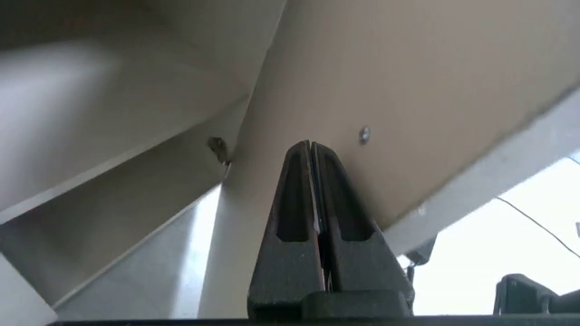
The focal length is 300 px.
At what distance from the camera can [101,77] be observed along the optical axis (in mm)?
411

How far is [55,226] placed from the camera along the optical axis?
0.523m

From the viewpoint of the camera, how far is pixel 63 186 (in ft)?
0.988

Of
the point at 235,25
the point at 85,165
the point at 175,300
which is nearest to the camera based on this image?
the point at 85,165

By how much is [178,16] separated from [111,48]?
130mm

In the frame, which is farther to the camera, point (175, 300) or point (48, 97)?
point (175, 300)

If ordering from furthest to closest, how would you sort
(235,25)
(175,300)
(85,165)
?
(175,300)
(235,25)
(85,165)

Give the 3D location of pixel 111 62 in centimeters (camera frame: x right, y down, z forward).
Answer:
(-26.4, -15.6, 43.7)

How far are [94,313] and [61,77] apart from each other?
471 mm

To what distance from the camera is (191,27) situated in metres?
0.516

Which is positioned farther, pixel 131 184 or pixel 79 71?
pixel 131 184

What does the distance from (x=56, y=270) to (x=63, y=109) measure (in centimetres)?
30.5

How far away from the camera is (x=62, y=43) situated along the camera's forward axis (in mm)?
422

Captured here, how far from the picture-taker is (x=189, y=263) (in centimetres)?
72.0

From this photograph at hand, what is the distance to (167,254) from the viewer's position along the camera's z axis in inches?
27.68

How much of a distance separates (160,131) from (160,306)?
1.496ft

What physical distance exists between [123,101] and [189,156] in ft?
1.043

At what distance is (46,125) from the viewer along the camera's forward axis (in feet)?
1.096

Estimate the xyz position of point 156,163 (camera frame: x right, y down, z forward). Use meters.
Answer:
(-0.300, -0.007, 0.668)

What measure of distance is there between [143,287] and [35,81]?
467mm

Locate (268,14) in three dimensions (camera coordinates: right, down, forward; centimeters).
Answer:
(-2.9, -22.0, 42.5)

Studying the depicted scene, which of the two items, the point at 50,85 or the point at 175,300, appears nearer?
the point at 50,85

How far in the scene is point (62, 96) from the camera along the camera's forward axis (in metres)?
0.367
